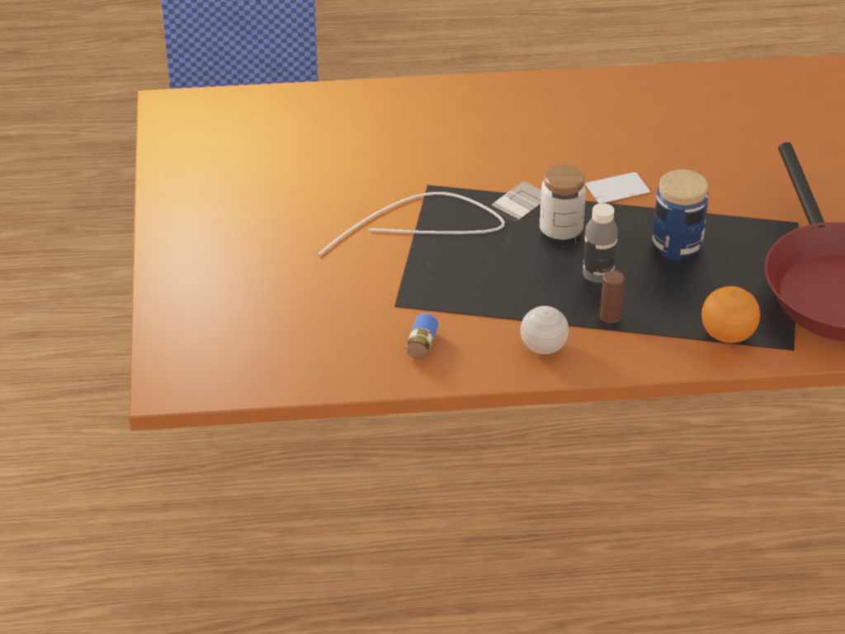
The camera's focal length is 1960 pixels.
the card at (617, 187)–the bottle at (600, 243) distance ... 0.24 metres
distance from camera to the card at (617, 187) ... 3.02 metres
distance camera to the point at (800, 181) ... 2.94 metres
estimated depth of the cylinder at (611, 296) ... 2.75 metres
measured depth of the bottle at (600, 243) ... 2.80 metres
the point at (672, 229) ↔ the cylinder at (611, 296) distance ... 0.17 metres
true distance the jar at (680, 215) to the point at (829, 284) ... 0.24 metres
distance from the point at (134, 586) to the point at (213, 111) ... 0.92 metres
